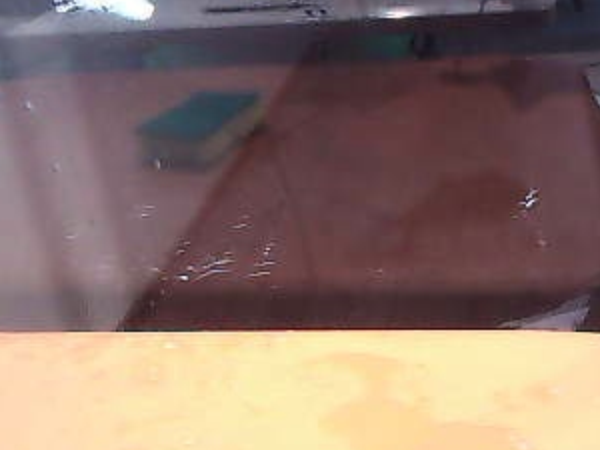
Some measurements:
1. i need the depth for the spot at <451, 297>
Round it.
Approximately 0.54 m
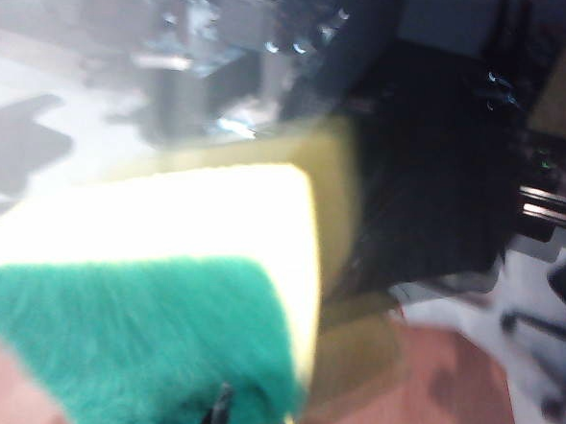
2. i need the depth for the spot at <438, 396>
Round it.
Approximately 0.61 m
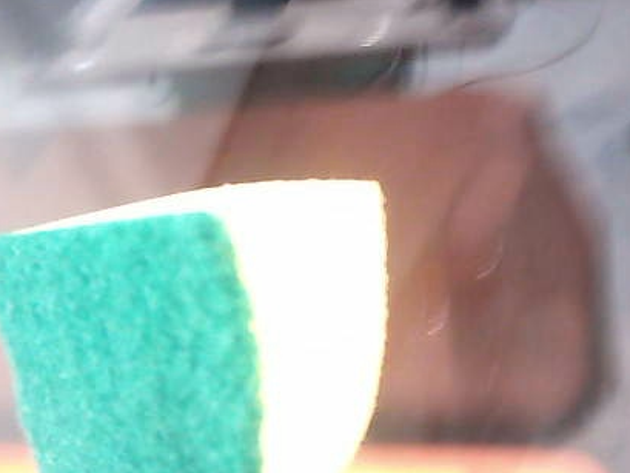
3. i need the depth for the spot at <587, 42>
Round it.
Approximately 2.38 m
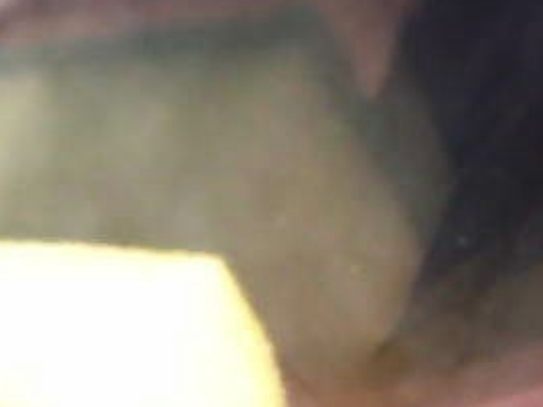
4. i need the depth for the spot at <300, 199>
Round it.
Approximately 0.46 m
